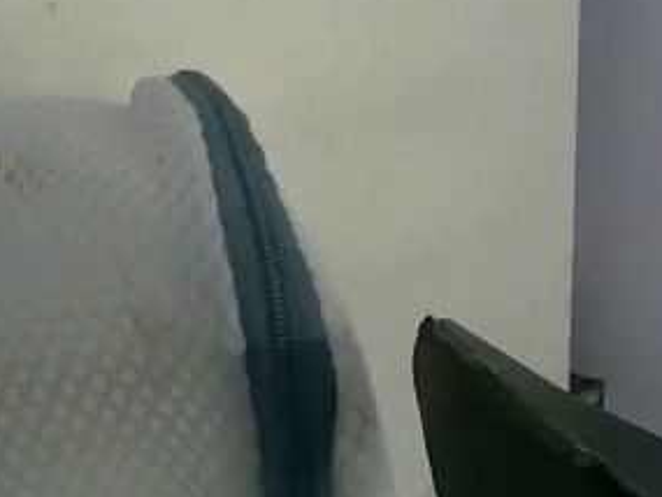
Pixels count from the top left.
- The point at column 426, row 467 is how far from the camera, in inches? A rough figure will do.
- Around 22 inches.
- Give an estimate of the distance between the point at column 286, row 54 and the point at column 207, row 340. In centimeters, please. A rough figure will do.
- Around 26 centimeters.
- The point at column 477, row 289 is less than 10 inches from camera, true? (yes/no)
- no
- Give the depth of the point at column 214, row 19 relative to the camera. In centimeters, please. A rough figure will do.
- Somewhere near 36 centimeters.
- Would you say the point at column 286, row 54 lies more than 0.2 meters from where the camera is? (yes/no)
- yes
